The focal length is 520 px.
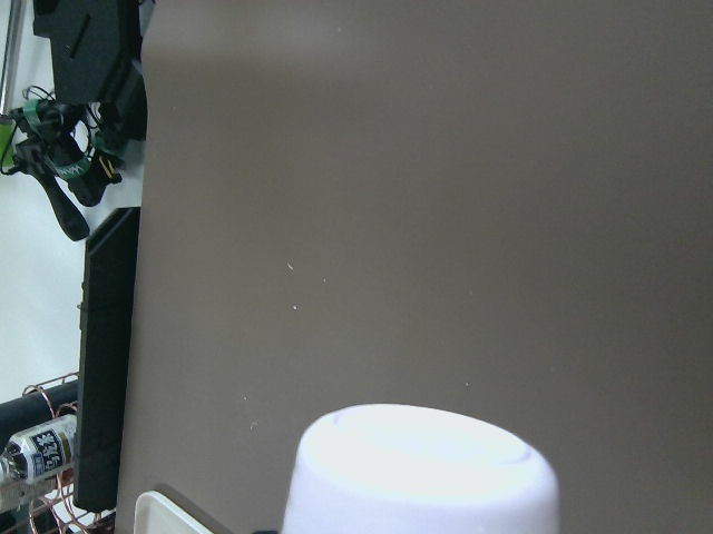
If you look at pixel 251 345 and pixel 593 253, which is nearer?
pixel 593 253

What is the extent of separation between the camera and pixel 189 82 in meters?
0.47

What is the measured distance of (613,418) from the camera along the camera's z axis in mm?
331

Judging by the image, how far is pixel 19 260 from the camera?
890 millimetres

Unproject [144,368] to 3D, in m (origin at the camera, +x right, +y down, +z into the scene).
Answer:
(-0.239, 0.111, 0.581)

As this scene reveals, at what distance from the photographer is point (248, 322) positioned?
19.14 inches

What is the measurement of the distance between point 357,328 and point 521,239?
151mm

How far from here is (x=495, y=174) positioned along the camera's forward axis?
34.7 centimetres

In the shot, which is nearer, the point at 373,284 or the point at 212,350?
the point at 373,284

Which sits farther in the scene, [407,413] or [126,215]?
[126,215]

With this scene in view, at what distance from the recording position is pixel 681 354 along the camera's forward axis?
0.31 meters

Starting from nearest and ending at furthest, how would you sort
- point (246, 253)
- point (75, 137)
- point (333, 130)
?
point (333, 130)
point (246, 253)
point (75, 137)

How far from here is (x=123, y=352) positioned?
0.59 meters

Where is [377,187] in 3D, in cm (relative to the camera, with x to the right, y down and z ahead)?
(1.5, -6.3, 39.5)

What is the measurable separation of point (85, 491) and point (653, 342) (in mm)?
630

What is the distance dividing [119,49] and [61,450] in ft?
1.54

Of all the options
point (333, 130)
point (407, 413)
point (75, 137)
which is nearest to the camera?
point (407, 413)

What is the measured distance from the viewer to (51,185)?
69.8 centimetres

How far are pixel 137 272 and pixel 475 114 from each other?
0.40m

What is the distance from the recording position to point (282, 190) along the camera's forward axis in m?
0.44

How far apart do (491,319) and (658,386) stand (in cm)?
10.8

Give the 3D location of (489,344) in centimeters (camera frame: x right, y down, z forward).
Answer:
(9.4, 5.3, 36.7)

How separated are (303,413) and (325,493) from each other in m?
0.32
